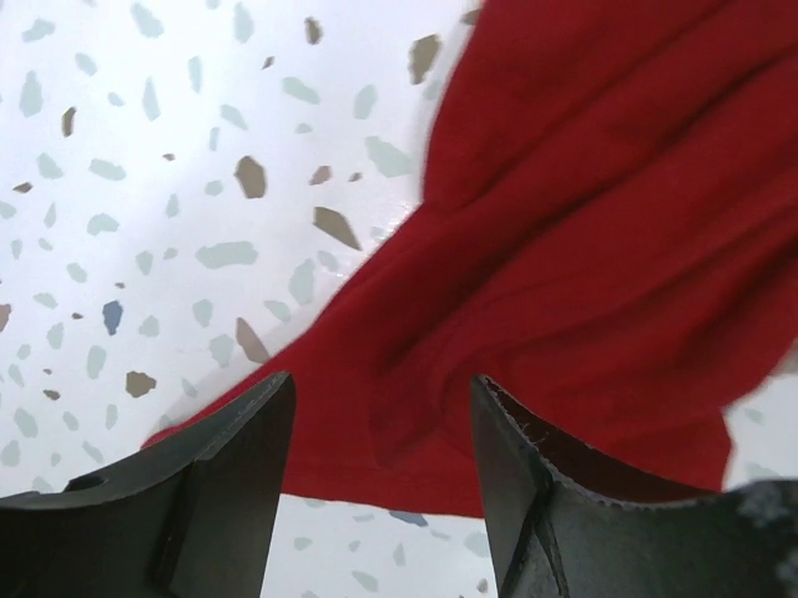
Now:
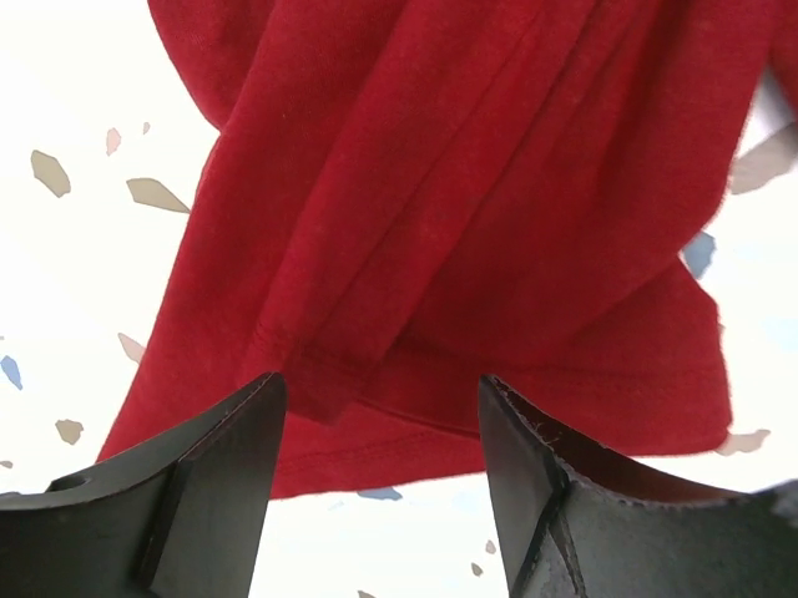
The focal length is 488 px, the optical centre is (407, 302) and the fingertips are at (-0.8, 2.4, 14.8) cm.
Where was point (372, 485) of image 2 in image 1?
[407, 508]
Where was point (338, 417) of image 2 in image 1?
[411, 446]
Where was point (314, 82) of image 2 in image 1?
[532, 213]
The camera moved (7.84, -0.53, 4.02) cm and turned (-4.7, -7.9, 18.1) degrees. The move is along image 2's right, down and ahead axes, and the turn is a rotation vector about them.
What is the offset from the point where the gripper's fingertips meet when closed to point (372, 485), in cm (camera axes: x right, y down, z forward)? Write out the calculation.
In image 1: (407, 508)
Lens distortion: small
Without the rotation = (407, 508) rotated by (4.7, 7.9, -18.1) degrees = (530, 446)
Shift in x = 530 - 372 = 158 px
Pixels from centre = 530 - 407 = 123 px
Depth = (focal length * move right - pixels from centre * move ahead) / shift = (488 * 7.84 - 123 * 4.02) / 158 = (3825.92 - 494.46) / 158 = 3331.46 / 158 = 21.1 cm
Right of the camera = (x - centre x) * depth / focal length = (372 - 407) * 21.1 / 488 = -1.5 cm
Down from the camera = (y - centre y) * depth / focal length = (485 - 302) * 21.1 / 488 = 7.9 cm
From the fingertips = (right, down, depth) - fingertips = (-1.5, 7.9, 21.1) - (-0.8, 2.4, 14.8) = (-0.7, 5.5, 6.3) cm
Would closing now pinch that exact spot? no
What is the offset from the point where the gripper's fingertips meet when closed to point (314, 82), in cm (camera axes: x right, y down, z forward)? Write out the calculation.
In image 1: (532, 213)
Lens distortion: small
Without the rotation = (532, 213) rotated by (4.7, 7.9, -18.1) degrees = (566, 119)
Shift in x = 566 - 314 = 252 px
Pixels from centre = 566 - 407 = 159 px
Depth = (focal length * move right - pixels from centre * move ahead) / shift = (488 * 7.84 - 159 * 4.02) / 252 = (3825.92 - 639.18) / 252 = 3186.74 / 252 = 12.6 cm
Right of the camera = (x - centre x) * depth / focal length = (314 - 407) * 12.6 / 488 = -2.4 cm
Down from the camera = (y - centre y) * depth / focal length = (82 - 302) * 12.6 / 488 = -5.7 cm
From the fingertips = (right, down, depth) - fingertips = (-2.4, -5.7, 12.6) - (-0.8, 2.4, 14.8) = (-1.6, -8.1, -2.2) cm
Would closing now pinch that exact spot? no
